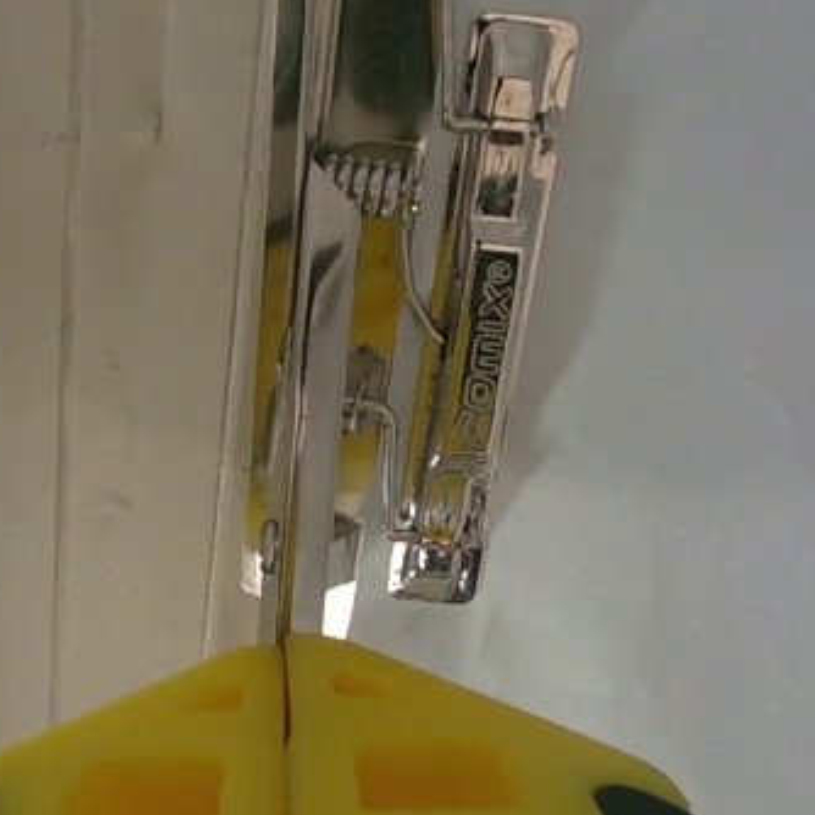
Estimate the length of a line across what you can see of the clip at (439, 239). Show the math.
Actual span ≈ 2.9 cm
Endpoints: (265, 231), (538, 244)
Apparent span = √((538 - 265)² + (244 - 231)²) = 273 px
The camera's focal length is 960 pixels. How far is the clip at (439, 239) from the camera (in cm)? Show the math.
Distance from the camera = focal length × actual span / apparent span = 960 × 2.9 / 273 = 10.2 cm
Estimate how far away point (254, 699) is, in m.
0.078
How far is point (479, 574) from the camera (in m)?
0.113
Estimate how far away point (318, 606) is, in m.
0.106
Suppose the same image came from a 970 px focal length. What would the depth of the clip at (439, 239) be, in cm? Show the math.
Distance from the camera = focal length × actual span / apparent span = 970 × 2.9 / 273 = 10.3 cm
